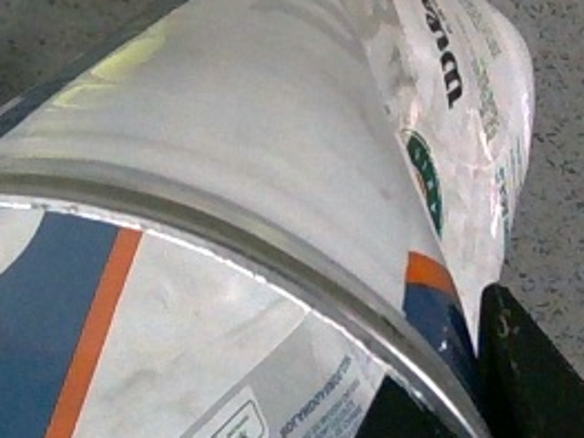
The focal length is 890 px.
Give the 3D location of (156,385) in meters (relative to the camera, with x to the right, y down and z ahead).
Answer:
(-0.020, 0.025, 0.140)

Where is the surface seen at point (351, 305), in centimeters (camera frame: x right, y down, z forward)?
(0.5, 0.7, 7.3)

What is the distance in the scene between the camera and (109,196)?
0.231 feet

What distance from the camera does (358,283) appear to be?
7.6 cm

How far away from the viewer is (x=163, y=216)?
0.229 feet

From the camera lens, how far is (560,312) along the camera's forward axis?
334mm

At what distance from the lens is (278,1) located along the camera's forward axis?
129mm

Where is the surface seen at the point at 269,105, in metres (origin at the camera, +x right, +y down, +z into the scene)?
(-0.002, -0.012, 0.092)

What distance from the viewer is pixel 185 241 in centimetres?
7.0

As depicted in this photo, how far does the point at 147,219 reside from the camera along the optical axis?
0.070 m

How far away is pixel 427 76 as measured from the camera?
15.6 cm

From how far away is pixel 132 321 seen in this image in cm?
14.0

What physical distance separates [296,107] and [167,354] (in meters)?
0.061
